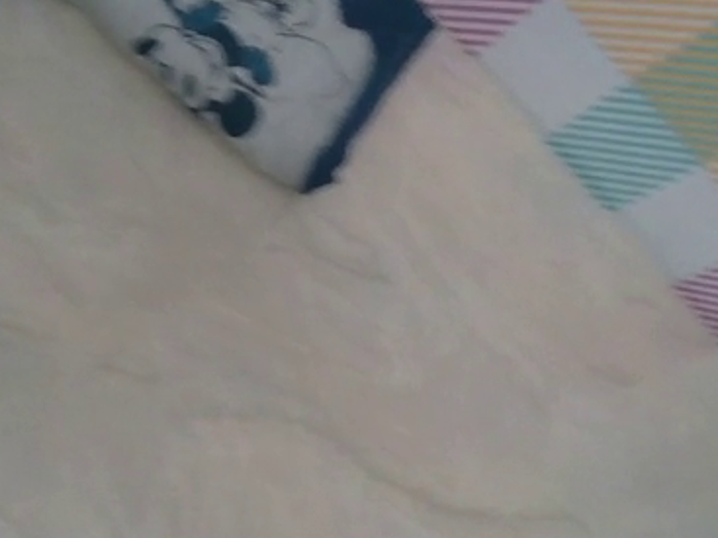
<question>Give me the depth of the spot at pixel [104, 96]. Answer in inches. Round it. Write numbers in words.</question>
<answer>sixteen inches</answer>
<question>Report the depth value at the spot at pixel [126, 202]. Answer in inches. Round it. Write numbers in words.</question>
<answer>fifteen inches</answer>
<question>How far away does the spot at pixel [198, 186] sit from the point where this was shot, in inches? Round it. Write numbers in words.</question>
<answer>sixteen inches</answer>
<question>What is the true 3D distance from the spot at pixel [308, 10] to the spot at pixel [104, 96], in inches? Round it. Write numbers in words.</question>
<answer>six inches</answer>
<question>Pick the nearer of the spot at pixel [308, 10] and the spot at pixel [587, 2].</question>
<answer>the spot at pixel [308, 10]</answer>
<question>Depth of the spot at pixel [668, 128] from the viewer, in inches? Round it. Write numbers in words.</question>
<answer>twenty-four inches</answer>
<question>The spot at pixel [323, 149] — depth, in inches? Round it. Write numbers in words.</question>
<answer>seventeen inches</answer>
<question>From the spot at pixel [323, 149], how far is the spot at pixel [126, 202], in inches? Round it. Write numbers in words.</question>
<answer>five inches</answer>
